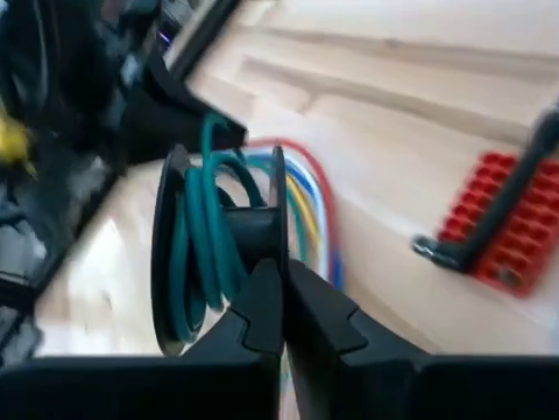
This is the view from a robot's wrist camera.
Give me the depth of the black spool seen at 252,226. Answer: About 4.6 in.
depth from camera for the spot at pixel 386,88 Answer: About 11.9 in.
Next, the distance between the spot at pixel 386,88 and the spot at pixel 98,149. Answer: About 8.6 in.
What's the camera's distance to the spot at pixel 98,149? Answer: About 7.9 in.
Give me the direct distance from the spot at pixel 358,123 to the black spool seen at 252,226. Answer: About 8.5 in.
Let me know the depth of the spot at pixel 139,278. Answer: About 16.9 in.
